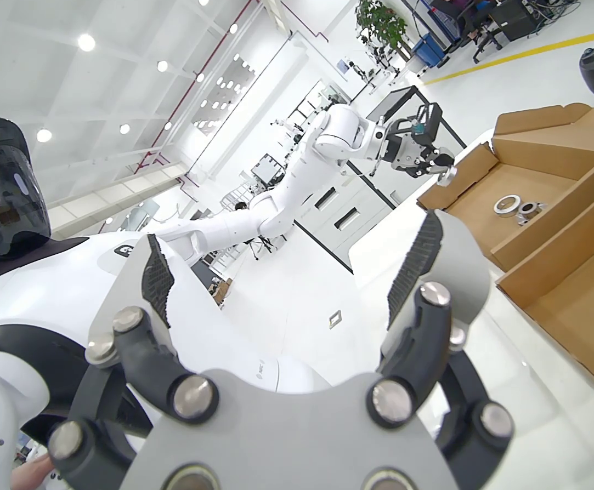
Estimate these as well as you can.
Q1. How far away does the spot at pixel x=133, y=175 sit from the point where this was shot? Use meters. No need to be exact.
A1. Somewhere near 5.50m.

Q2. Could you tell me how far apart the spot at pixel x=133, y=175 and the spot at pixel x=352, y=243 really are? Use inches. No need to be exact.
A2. Close to 234in.

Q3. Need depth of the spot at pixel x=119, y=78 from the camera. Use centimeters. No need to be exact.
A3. The depth is 374cm.

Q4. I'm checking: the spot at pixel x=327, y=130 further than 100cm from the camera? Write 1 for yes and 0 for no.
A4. 0

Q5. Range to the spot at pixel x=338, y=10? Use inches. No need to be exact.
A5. 183in from the camera.

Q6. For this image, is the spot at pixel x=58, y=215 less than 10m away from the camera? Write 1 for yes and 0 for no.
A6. 1

